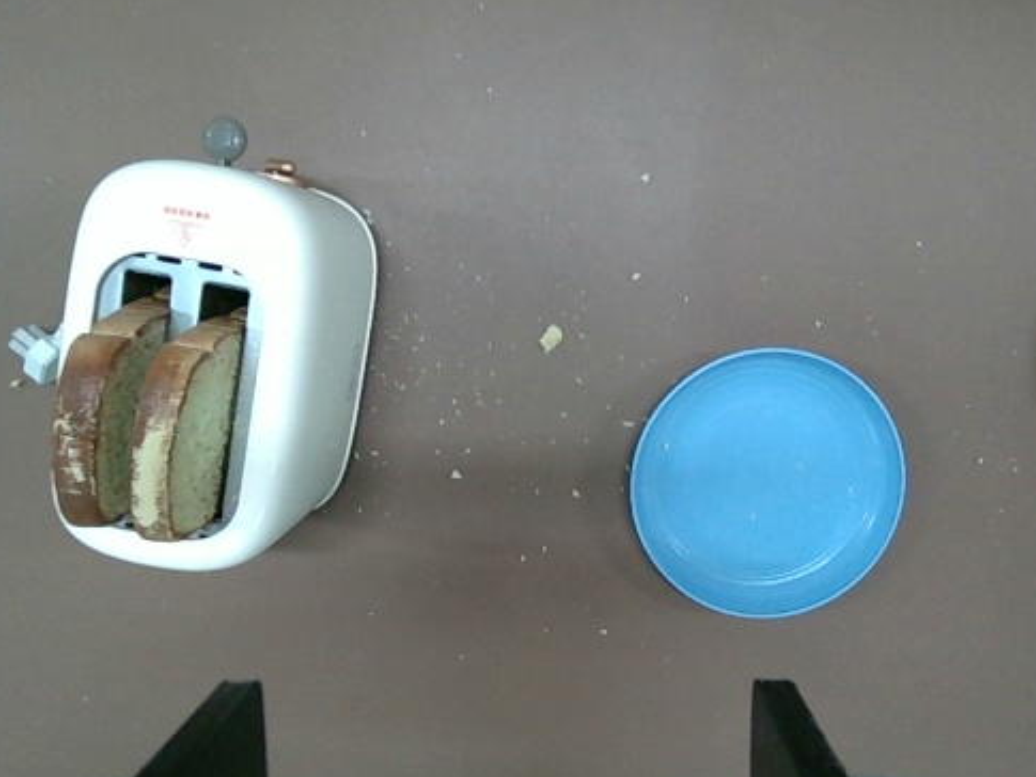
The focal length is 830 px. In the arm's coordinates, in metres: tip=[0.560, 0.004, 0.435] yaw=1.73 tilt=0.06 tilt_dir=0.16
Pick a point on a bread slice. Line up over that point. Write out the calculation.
Bread slice: pixel (182, 430)
Where the gripper would land: (548, 380)
Gap right in the image: about -0.168 m
Gap up in the image: about 0.011 m (as if seen from straight overhead; perspective puts the point's pixel below the landing spot)
Image right, in the arm's axes = (cos(yaw), sin(yaw)) = (cos(1.73), sin(1.73)) = (-0.159, 0.987)
Image up, in the arm's axes = (-sin(yaw), cos(yaw)) = (-0.987, -0.159)
Move = gap right * image right + gap up * image up = -0.168 * (-0.159, 0.987) + 0.011 * (-0.987, -0.159) = (0.016, -0.168) m
Goal = tip + move = (0.560, 0.004) + (0.016, -0.168) = (0.576, -0.164) m
Distance to move = sqrt(0.016^2 + (-0.168)^2) = 0.169 m
Already lined up (within 0.02 m)? 0.169 >= 0.02, so no
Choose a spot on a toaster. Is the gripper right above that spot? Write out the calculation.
Toaster: pixel (221, 238)
Where the gripper would land: (548, 380)
Gap right in the image: about -0.165 m
Gap up in the image: about 0.101 m
Image right, in the arm's axes = (cos(yaw), sin(yaw)) = (cos(1.73), sin(1.73)) = (-0.159, 0.987)
Image up, in the arm's axes = (-sin(yaw), cos(yaw)) = (-0.987, -0.159)
Move = gap right * image right + gap up * image up = -0.165 * (-0.159, 0.987) + 0.101 * (-0.987, -0.159) = (-0.073, -0.179) m
Goal = tip + move = (0.560, 0.004) + (-0.073, -0.179) = (0.487, -0.175) m
Distance to move = sqrt((-0.073)^2 + (-0.179)^2) = 0.193 m
Lined up (within 0.02 m)? 0.193 >= 0.02, so no
